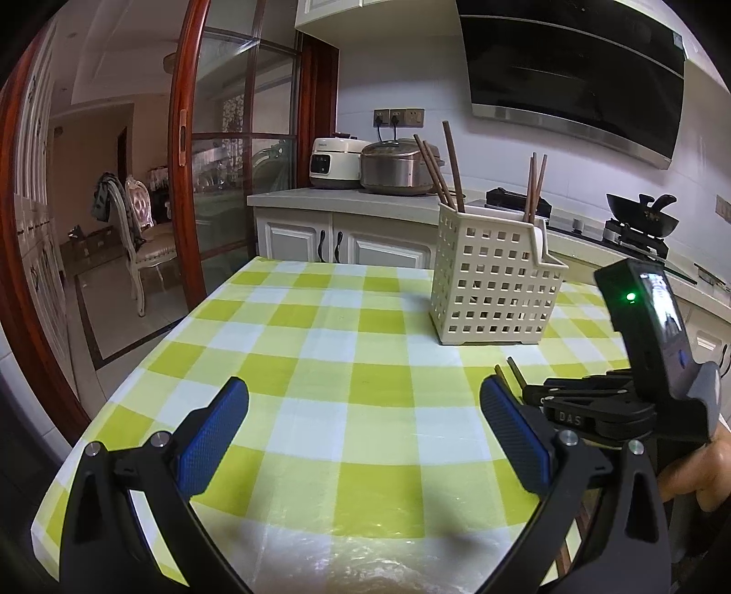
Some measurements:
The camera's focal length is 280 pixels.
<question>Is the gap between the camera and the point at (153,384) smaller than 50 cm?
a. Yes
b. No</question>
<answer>a</answer>
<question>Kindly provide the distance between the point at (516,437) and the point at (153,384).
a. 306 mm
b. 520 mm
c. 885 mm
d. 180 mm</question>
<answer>a</answer>
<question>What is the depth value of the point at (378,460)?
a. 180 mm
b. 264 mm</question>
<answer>a</answer>
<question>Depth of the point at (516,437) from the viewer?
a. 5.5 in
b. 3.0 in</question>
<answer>b</answer>
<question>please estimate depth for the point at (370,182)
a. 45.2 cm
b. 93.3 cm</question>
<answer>b</answer>
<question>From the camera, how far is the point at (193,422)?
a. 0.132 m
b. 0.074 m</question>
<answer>b</answer>
